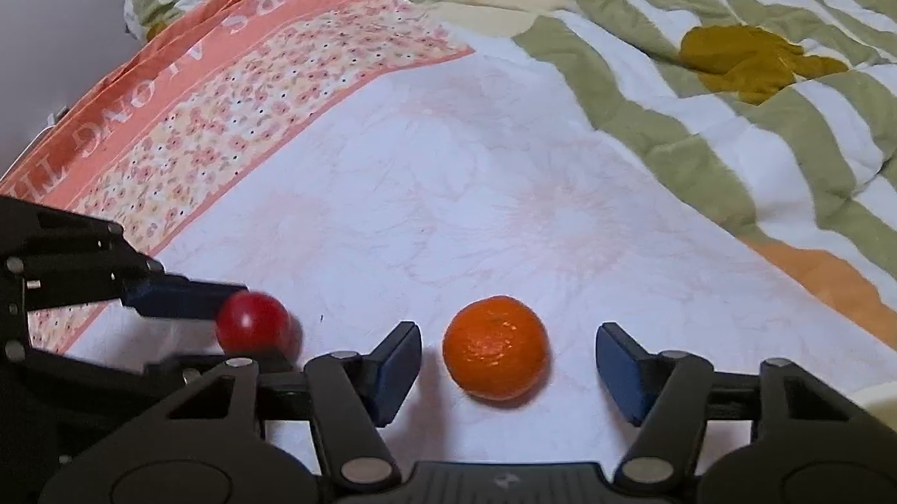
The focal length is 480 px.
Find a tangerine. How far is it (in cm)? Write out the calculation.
Position in the image: (496, 340)
Edge pixels: (473, 302), (520, 396)
Apparent size = √((520 − 473)² + (396 − 302)²) = 105 px
Real size ≈ 3.6 cm
Depth = focal length × real size / apparent size = 480 × 3.6 / 105 = 16.5 cm
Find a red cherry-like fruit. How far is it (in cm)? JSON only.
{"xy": [254, 323], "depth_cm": 16.2}
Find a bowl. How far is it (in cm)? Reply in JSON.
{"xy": [892, 401], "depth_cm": 11.8}
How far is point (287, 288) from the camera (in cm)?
19.7
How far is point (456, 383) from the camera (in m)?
0.160
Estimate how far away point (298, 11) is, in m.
0.323
